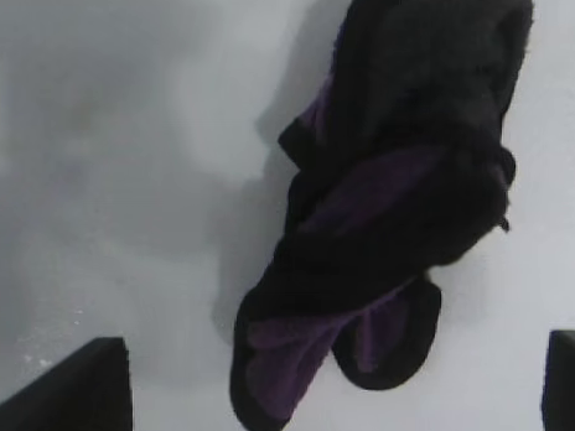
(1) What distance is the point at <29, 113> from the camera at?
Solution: Around 8.9 inches
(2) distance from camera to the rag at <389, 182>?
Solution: Around 5.8 inches
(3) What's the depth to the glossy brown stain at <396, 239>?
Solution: Not visible
